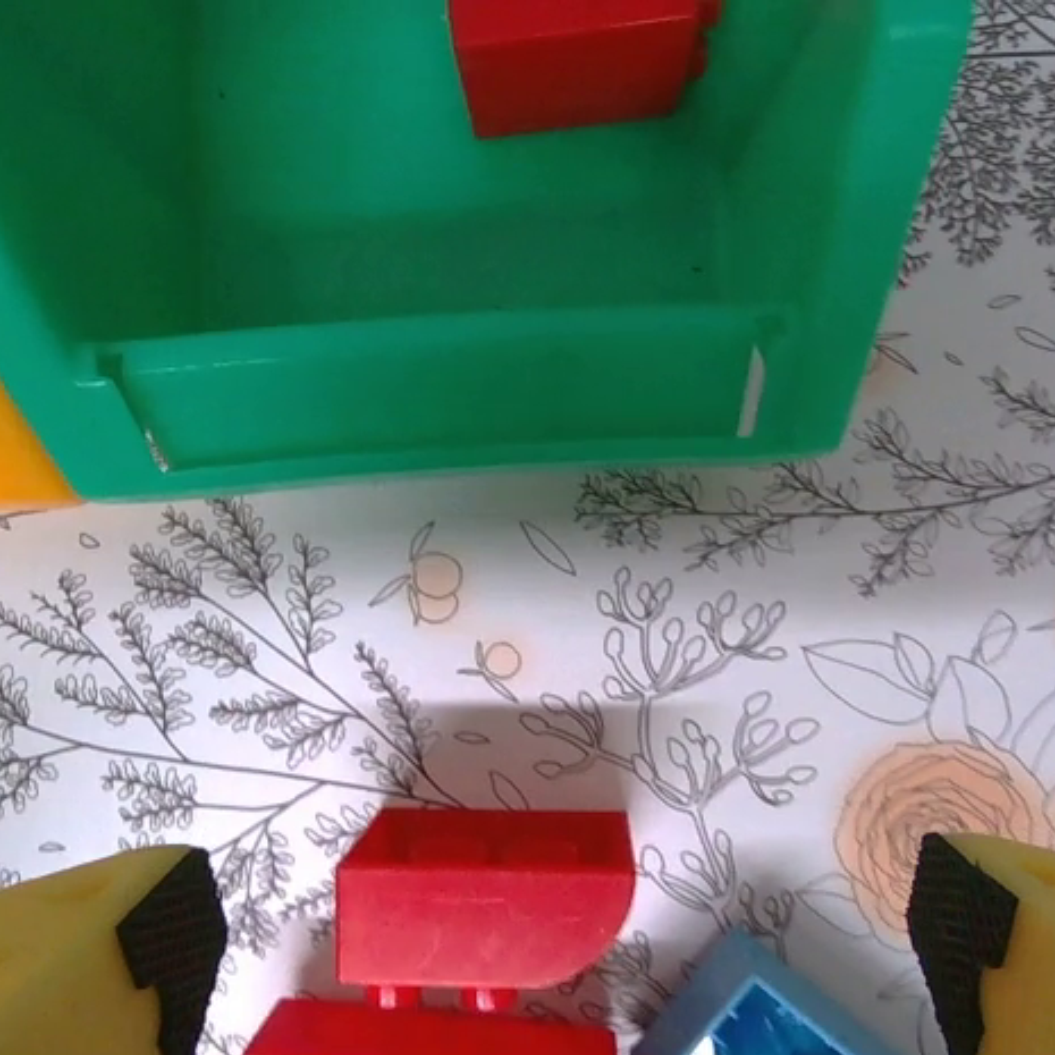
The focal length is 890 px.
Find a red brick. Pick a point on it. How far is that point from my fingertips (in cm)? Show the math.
Where the fingertips would meet: at (567, 881), depth ≈ 9.3 cm
Red brick: at (436, 1049), depth ≈ 15.3 cm
Ahead = object depth − fingertip depth = 15.3 − 9.3 = 6.0 cm
Right of the fingertips ≈ -2.2 cm
Down from the fingertips ≈ 5.3 cm
Total distance = √(ahead² + right² + down²) = √(6.0² + (-2.2)² + 5.3²) = 8.3 cm
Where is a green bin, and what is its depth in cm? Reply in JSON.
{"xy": [504, 341], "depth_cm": 12.7}
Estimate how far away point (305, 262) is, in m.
0.167
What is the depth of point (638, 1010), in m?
0.168
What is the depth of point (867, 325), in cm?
12.1
